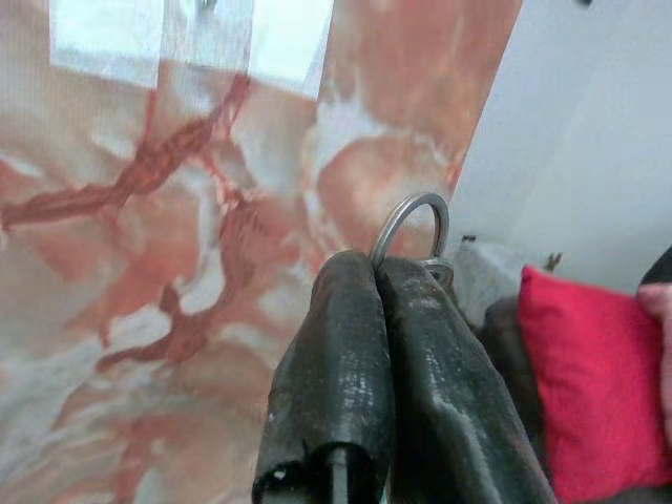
which nearer the point at (173,284) or the point at (365,339):
point at (365,339)
the point at (15,238) z distance from camera (centimeters):
16.2
the point at (12,468) camera depth (centimeters):
20.5
